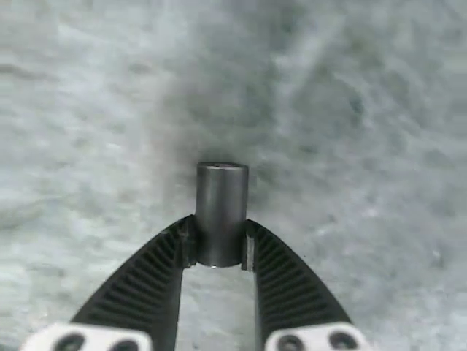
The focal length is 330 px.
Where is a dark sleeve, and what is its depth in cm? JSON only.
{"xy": [221, 201], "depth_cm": 11.4}
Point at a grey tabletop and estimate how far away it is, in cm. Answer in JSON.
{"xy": [87, 110], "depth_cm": 12.2}
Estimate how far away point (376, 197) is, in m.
0.133
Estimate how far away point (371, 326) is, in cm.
16.0
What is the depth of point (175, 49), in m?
0.113
